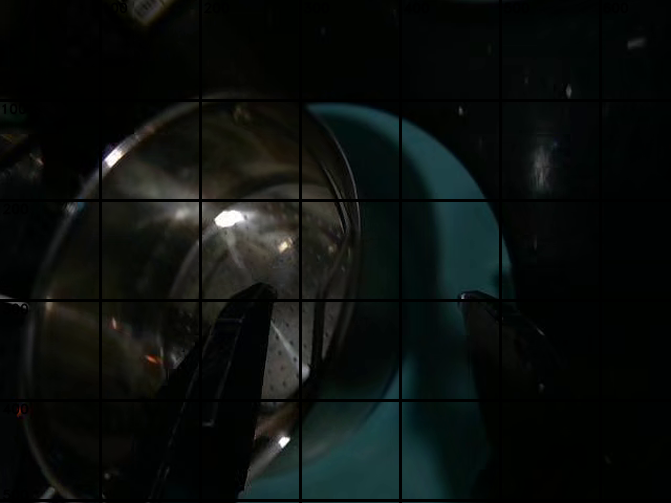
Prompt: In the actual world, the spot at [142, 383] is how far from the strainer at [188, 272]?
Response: 4.9 cm.

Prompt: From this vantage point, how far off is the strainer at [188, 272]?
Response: 19.0 cm.

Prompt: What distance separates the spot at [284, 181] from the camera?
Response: 17.2 cm.

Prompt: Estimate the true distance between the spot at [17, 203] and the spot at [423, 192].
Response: 30.9 cm.

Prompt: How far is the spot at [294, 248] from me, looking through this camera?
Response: 17.5 cm.

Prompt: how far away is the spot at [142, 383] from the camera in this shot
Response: 17.0 cm.

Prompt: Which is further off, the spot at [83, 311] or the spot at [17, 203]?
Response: The spot at [17, 203].

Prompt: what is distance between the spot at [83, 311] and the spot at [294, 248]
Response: 8.7 cm.

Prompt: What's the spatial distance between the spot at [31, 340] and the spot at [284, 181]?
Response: 11.3 cm.

